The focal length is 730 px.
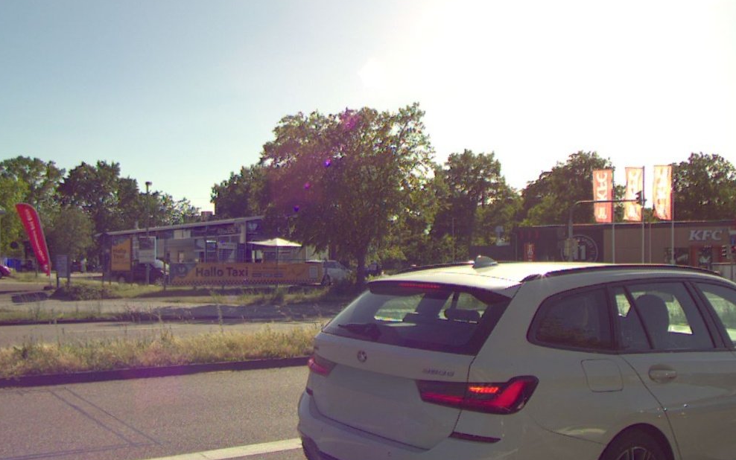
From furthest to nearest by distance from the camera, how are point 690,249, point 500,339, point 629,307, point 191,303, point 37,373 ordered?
point 690,249
point 191,303
point 37,373
point 629,307
point 500,339

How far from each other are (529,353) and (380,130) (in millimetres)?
30032

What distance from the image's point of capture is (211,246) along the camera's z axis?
41.0 meters

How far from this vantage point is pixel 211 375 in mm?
8607

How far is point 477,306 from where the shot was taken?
144 inches

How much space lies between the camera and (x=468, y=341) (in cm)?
356

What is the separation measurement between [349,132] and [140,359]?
79.1 ft

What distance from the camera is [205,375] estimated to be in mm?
8623

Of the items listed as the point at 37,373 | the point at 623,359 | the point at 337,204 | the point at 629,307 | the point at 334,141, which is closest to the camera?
the point at 623,359

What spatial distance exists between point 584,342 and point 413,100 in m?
30.6

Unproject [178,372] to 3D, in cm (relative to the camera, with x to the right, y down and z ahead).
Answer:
(-229, 166, 861)

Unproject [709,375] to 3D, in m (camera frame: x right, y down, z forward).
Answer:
(1.83, 0.77, 4.30)

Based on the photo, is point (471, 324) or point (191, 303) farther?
point (191, 303)

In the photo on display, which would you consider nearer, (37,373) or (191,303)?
(37,373)

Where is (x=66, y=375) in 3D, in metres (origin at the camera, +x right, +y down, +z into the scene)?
(-3.47, 1.61, 8.03)

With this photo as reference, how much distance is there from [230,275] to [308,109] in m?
8.46

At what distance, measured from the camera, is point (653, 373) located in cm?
401

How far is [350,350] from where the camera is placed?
12.9ft

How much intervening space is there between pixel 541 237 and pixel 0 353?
7612cm

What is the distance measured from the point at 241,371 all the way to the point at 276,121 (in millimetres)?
26892

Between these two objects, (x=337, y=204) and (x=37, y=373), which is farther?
(x=337, y=204)

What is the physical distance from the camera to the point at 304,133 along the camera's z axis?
101 ft

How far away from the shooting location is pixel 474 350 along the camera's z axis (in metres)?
3.50
